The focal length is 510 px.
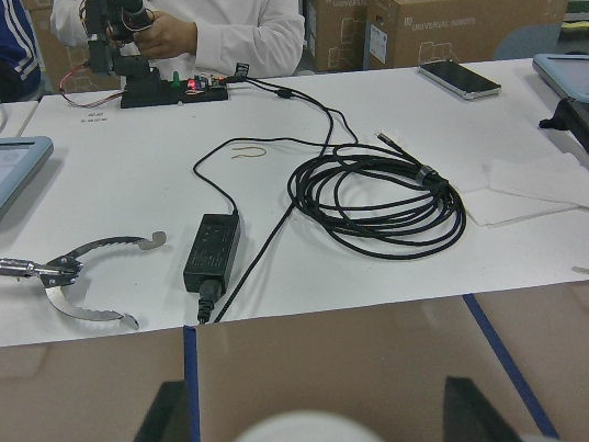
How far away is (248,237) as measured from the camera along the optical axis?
63.0 cm

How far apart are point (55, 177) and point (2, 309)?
26.4 cm

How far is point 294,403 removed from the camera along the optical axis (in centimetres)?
36.7

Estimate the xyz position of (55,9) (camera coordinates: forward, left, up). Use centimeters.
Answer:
(126.6, 60.7, 53.8)

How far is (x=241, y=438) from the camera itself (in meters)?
0.35

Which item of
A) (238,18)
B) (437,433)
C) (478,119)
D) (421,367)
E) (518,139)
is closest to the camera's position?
(437,433)

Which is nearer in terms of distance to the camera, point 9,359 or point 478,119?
point 9,359

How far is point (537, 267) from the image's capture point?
58.5 centimetres

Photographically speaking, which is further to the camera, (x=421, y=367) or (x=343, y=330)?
(x=343, y=330)

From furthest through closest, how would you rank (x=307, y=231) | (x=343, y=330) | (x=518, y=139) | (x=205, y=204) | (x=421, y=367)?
(x=518, y=139) → (x=205, y=204) → (x=307, y=231) → (x=343, y=330) → (x=421, y=367)

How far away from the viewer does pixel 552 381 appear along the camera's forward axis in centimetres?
38.2

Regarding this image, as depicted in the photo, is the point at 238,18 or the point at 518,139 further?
the point at 238,18

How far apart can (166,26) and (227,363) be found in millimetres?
869

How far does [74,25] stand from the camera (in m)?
1.23

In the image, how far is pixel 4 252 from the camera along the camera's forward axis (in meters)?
0.61

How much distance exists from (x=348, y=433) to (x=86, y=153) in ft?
2.06

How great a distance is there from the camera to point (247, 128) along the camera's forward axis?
2.804ft

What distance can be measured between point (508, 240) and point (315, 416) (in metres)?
0.37

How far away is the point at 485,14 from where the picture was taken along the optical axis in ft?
8.03

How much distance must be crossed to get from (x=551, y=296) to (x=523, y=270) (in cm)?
14.2

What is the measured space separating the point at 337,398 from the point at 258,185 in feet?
1.31

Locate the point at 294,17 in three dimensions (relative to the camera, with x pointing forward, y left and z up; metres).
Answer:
(1.321, 0.000, 0.531)

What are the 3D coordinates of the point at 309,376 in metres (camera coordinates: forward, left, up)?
(0.384, -0.011, -0.117)
